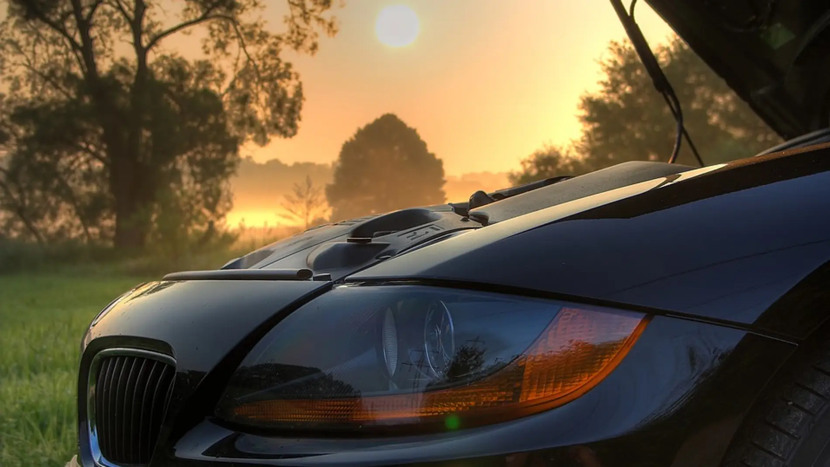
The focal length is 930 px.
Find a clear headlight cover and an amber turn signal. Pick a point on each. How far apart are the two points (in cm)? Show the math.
Clear headlight cover: pixel (423, 358), depth ~ 116.5 cm
Amber turn signal: pixel (489, 394), depth ~ 113.2 cm
Gap across the image ~ 9.0 cm
Depth gap = 116.5 - 113.2 = 3.3 cm
Distance = sqrt(gap across the image**2 + depth gap**2) = sqrt(9.0**2 + 3.3**2) = 9.6 cm
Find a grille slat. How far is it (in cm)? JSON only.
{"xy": [104, 393], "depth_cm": 143.7}
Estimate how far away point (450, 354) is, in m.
1.157
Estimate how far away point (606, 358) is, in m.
1.120
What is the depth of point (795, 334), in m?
1.143
